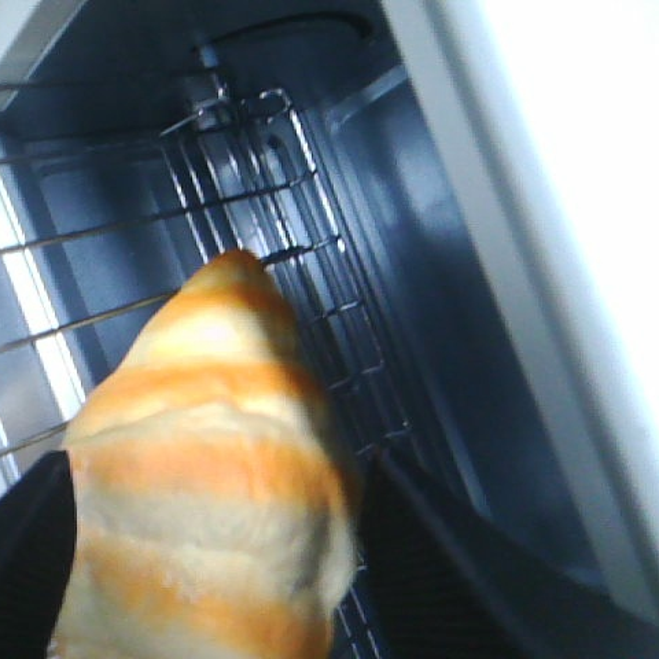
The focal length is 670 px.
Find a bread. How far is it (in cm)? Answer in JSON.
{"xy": [216, 493], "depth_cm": 12.0}
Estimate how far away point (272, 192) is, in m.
0.291
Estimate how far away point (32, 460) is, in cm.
19.6
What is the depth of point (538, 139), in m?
0.089
